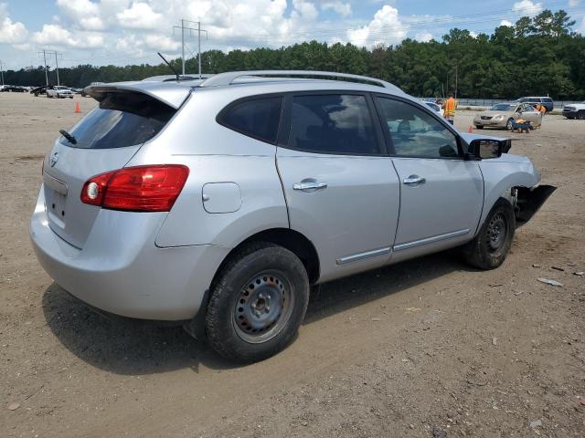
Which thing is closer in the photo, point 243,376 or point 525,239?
point 243,376

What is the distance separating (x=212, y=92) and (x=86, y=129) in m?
0.98

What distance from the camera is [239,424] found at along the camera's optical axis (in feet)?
9.24

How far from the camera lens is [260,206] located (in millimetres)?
3148

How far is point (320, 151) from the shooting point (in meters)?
3.61

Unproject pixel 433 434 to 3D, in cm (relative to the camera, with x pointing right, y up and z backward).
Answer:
(76, -117, -278)

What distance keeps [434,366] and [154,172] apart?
7.26 ft

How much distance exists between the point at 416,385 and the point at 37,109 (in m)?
39.3

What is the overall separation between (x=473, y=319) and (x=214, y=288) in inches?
87.7

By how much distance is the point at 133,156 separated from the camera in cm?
292

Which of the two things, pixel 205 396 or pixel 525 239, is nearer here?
pixel 205 396

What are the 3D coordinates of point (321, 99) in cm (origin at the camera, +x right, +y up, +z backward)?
(21, 88, -378)

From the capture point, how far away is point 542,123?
118 ft

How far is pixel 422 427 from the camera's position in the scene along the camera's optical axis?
2.83 meters

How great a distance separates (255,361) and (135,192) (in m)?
1.40

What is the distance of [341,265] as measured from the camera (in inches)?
150

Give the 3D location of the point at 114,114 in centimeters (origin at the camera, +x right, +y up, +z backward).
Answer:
(-118, 69, -339)

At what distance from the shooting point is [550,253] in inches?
232

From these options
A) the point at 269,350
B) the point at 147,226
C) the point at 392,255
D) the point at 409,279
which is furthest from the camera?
the point at 409,279

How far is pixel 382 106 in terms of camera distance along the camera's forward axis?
13.7 ft

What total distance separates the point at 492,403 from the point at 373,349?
868 millimetres

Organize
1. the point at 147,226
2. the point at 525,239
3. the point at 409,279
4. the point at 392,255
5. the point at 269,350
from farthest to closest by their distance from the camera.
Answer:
1. the point at 525,239
2. the point at 409,279
3. the point at 392,255
4. the point at 269,350
5. the point at 147,226

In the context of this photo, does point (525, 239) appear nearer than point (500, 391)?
No
